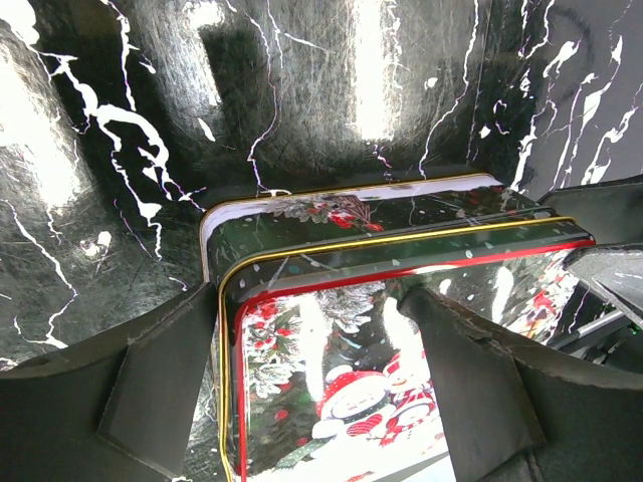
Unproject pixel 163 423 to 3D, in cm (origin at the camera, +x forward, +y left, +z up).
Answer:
(9.9, 4.1, -4.6)

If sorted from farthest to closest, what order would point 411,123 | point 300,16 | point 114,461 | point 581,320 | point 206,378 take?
point 581,320, point 206,378, point 411,123, point 300,16, point 114,461

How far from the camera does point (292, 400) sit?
6.12 inches

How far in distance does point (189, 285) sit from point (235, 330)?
0.066 metres

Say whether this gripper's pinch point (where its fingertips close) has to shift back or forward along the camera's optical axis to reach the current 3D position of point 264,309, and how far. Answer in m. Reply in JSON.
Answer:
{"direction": "back", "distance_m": 0.024}

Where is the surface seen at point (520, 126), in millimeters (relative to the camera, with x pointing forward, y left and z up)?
(216, -110, 66)

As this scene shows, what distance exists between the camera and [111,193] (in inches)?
5.76

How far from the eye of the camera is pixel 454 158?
20.8 centimetres

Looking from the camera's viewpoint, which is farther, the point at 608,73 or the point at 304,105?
the point at 608,73

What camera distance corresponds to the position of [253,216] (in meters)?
0.159

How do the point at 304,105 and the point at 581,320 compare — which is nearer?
the point at 304,105

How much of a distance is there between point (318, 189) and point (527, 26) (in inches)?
4.92

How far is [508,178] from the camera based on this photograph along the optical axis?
0.769ft

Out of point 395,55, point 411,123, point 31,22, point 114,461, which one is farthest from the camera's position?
point 411,123

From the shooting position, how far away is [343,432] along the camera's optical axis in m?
0.185

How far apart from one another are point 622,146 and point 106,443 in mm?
329

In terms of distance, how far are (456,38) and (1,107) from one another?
173 millimetres

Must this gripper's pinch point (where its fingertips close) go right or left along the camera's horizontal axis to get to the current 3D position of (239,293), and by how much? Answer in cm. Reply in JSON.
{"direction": "left", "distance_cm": 2.5}

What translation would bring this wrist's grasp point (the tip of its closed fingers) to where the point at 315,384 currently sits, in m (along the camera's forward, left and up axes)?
(0.007, 0.001, -0.036)

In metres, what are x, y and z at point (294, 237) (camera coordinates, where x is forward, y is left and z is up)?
(0.147, 0.010, 0.003)

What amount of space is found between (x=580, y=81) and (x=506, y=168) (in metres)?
0.059

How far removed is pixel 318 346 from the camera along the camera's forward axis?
0.475 ft

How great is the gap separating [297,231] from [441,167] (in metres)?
0.099

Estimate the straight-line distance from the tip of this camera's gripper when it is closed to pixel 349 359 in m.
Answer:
0.030

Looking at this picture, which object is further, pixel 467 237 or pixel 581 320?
pixel 581 320

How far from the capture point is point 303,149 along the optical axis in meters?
0.169

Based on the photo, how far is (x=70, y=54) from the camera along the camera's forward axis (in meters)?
0.120
